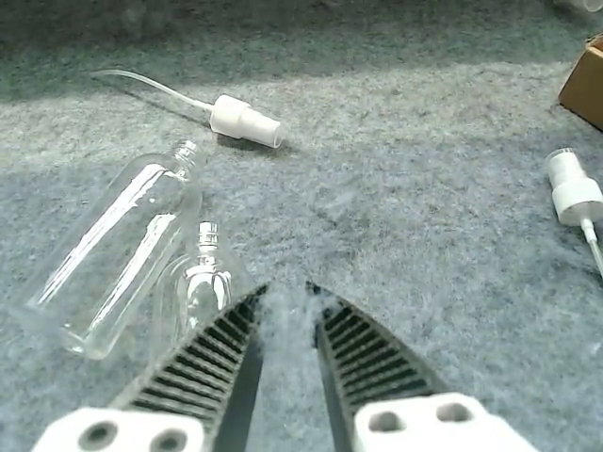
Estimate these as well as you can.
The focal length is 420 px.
Question: Order the point at (228, 383) and the point at (569, 282) by distance to the camera: which is closest? Use a full sentence.
Answer: Measured from the camera, the closer of the point at (228, 383) and the point at (569, 282) is the point at (228, 383).

Question: Please estimate how far the point at (352, 134) lies from the point at (274, 40). Use a full sentence.
Answer: From the point at (352, 134) to the point at (274, 40) it is 4.6 in.

Question: I'd like the distance from the camera to the point at (336, 88). Use a full sentence.
Answer: Seen from the camera, the point at (336, 88) lies at a depth of 11.7 in.

Question: For this image, determine the depth of the point at (36, 390). Use a full sentence.
Answer: In camera coordinates, the point at (36, 390) has a depth of 6.9 in.

Question: What depth does the camera see the point at (274, 40) at? Use a full sentence.
Answer: The point at (274, 40) is at a depth of 12.9 in.

